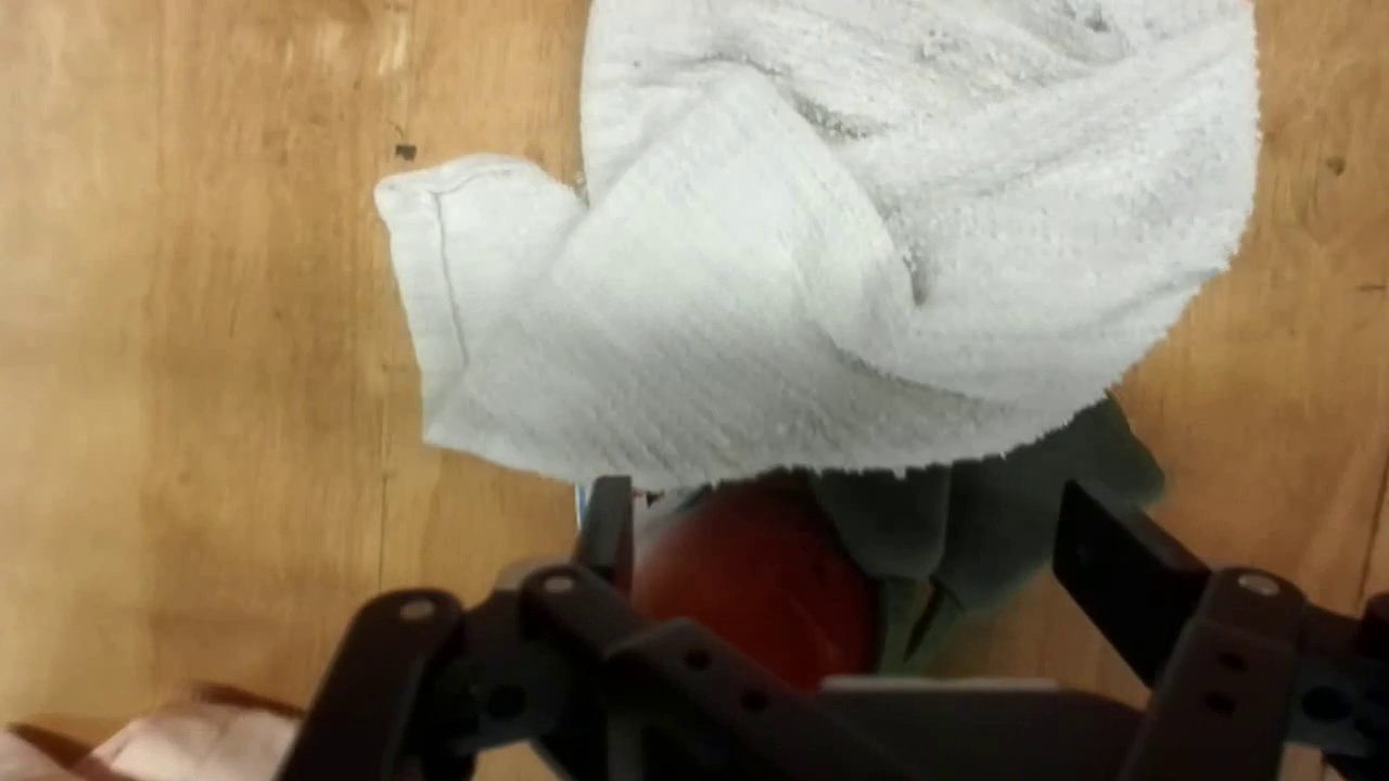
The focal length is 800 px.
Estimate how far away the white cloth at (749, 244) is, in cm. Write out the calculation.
True size ≈ 21.6 cm
Edge pixels: (391, 244), (1237, 244)
Size in pixels = 1237 - 391 = 846 px
Distance = focal length × true size / size in pixels = 800 × 21.6 / 846 = 20.4 cm
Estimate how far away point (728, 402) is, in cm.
18.6
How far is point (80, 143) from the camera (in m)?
0.237
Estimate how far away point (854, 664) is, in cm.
17.1
